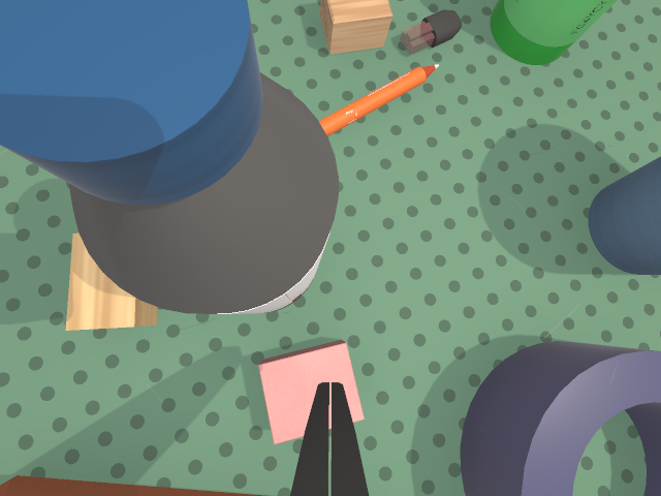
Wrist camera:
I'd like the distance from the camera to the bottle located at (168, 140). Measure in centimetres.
about 3.3 cm

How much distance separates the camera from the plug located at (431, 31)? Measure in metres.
about 0.198 m

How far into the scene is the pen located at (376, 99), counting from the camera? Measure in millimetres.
about 189 mm

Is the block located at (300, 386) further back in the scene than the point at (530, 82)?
no

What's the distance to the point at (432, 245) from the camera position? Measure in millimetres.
about 186 mm

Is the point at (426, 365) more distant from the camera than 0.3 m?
no

